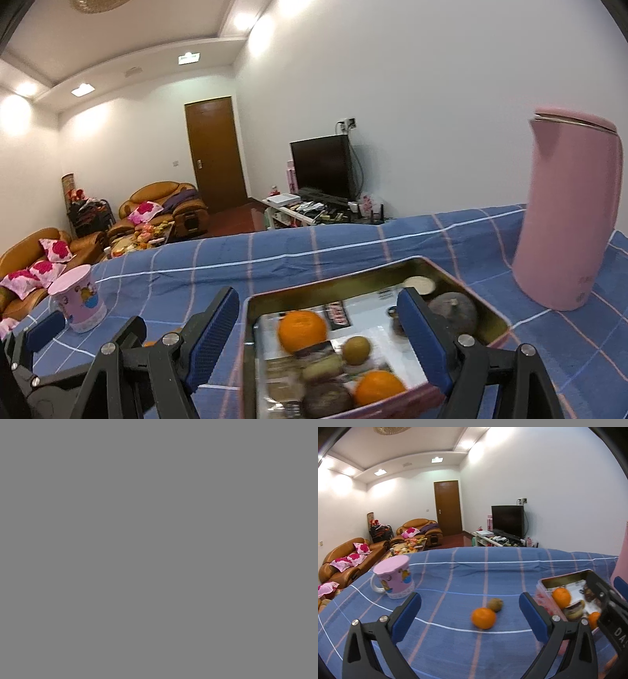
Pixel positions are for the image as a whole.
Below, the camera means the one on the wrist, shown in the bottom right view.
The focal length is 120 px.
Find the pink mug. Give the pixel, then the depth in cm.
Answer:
[394, 580], 22.5 cm

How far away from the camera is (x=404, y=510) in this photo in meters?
3.399

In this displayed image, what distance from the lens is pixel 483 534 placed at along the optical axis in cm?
204.7

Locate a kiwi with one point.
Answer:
(495, 604)

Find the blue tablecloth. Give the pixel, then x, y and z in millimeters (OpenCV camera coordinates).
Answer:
(453, 574), at (-41, 39, 306)

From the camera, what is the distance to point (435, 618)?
0.191 metres

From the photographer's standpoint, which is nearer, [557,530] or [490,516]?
[557,530]

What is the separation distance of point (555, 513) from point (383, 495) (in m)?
4.758

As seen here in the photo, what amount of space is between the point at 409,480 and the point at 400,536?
2.112 meters

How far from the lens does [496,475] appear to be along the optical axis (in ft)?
5.785

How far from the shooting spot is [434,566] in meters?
0.329

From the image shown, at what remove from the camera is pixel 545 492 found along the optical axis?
39.77 inches

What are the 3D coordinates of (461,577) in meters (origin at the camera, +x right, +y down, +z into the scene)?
(-0.022, 0.045, 0.296)

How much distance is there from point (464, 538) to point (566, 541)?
3177 millimetres

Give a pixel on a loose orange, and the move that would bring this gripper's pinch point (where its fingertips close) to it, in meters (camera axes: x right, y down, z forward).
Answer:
(484,618), offset (0.022, 0.054, 0.033)

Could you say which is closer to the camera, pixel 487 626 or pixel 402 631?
pixel 402 631

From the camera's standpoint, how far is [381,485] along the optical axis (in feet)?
8.956

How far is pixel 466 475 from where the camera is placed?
309.7 centimetres

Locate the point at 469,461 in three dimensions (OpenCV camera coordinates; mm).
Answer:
(7, -2869, 2565)

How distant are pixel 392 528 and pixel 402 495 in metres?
1.194
